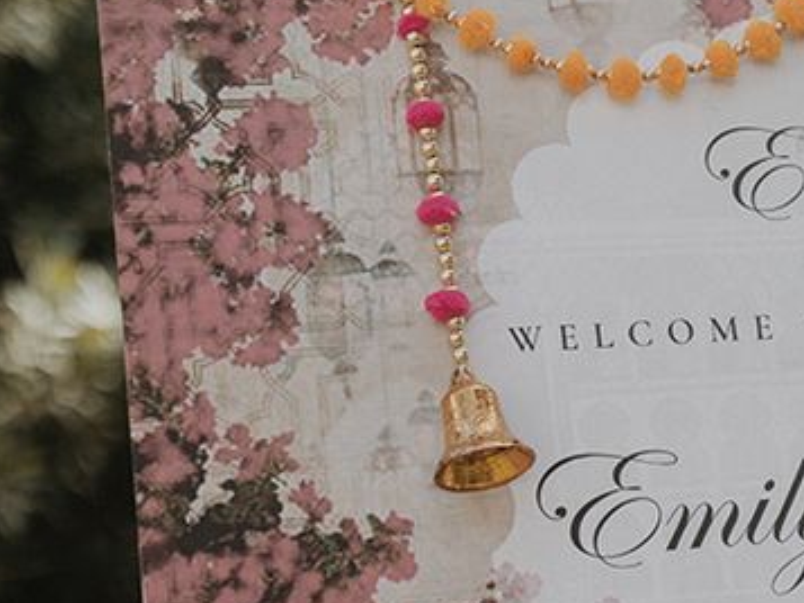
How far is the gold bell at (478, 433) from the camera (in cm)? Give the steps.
Edges: (468, 372), (468, 494)
Real size ≈ 8.6 cm
Size in pixels = 494 - 372 = 122 px
Focal length ≈ 1460 px
Depth = focal length × real size / size in pixels = 1460 × 8.6 / 122 = 102.9 cm
